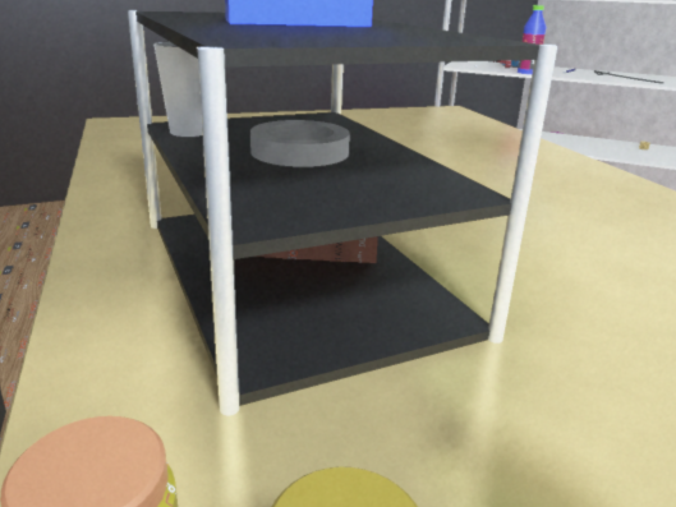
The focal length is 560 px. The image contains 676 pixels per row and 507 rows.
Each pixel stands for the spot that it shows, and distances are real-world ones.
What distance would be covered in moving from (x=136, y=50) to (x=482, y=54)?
0.453 meters

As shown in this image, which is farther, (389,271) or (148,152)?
(148,152)

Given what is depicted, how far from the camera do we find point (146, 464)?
226mm

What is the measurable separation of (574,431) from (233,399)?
278 millimetres

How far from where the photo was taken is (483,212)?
49.9 centimetres

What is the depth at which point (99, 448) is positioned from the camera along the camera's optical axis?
23.2 cm

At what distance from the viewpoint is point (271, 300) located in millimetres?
605

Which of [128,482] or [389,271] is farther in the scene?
[389,271]

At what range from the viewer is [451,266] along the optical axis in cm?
72.0

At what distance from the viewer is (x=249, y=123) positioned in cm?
75.2

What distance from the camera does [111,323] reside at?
575 mm

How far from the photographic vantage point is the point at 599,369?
53.7cm

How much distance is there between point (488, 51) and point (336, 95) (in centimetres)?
41.5

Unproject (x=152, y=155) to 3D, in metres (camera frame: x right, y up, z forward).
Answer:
(-0.248, 0.132, 0.747)

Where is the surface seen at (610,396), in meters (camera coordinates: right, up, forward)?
(0.241, -0.126, 0.503)

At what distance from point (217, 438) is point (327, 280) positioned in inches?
9.92

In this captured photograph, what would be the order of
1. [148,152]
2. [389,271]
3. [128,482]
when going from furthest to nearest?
[148,152] → [389,271] → [128,482]

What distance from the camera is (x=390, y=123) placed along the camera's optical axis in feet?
4.718

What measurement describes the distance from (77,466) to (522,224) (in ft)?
1.352

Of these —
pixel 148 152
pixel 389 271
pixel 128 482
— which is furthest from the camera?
pixel 148 152

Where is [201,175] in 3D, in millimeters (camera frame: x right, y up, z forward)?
(-134, 76, 548)

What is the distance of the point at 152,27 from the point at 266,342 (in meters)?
0.334
